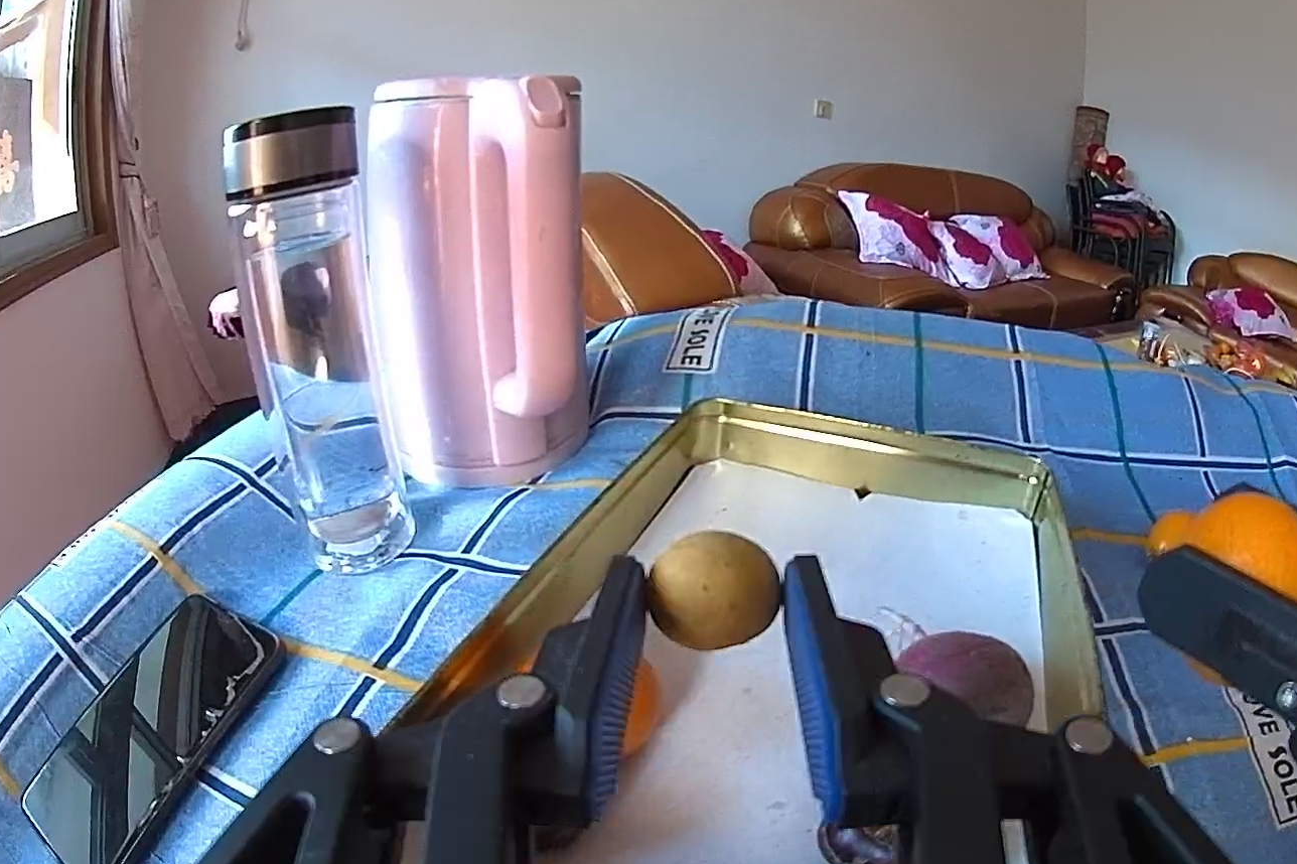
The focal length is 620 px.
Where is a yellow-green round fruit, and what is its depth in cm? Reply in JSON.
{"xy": [711, 587], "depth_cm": 11.3}
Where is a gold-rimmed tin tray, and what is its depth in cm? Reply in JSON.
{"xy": [722, 451], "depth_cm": 34.9}
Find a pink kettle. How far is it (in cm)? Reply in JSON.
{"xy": [470, 183], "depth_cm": 26.4}
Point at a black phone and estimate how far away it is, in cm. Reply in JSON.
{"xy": [219, 665], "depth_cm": 18.2}
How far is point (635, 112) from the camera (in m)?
2.279
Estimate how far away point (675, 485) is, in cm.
32.9
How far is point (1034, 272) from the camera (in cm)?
274.0
